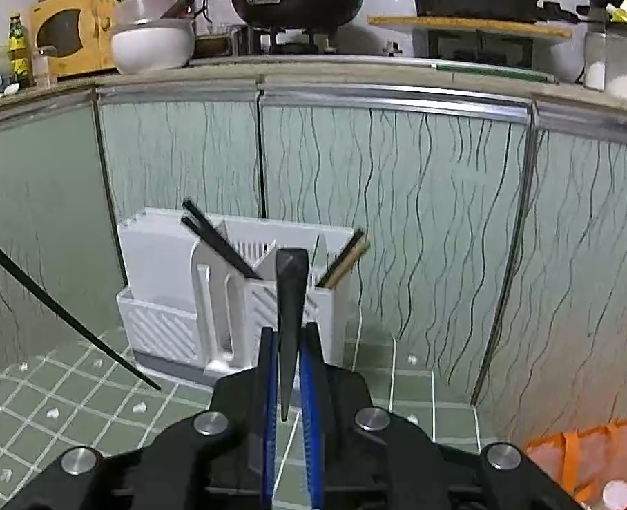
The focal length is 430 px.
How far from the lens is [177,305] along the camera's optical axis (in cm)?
42.9

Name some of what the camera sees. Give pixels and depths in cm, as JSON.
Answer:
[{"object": "green-tiled table", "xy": [415, 391], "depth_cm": 46.5}, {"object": "white utensil holder", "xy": [232, 295], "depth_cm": 38.6}]

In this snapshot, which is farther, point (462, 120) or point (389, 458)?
point (462, 120)

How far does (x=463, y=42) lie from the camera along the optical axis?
799 mm

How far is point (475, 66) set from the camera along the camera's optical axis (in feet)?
1.987

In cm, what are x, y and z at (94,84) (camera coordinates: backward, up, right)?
(-83.9, 39.6, -50.6)

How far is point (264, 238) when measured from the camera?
1.439ft

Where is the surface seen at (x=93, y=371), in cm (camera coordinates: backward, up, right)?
(-47.0, -15.0, -27.4)

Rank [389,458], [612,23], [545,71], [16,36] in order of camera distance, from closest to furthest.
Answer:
[389,458]
[612,23]
[545,71]
[16,36]

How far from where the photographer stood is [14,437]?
0.356 meters

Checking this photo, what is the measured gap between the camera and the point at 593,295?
1.876ft

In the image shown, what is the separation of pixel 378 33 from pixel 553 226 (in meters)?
0.809

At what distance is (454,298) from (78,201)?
842 millimetres

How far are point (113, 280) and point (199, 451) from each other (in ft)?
3.621

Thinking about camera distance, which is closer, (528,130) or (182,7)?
(528,130)

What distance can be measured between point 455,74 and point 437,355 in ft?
1.622

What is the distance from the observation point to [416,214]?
668 millimetres

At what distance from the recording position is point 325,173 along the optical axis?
704 millimetres
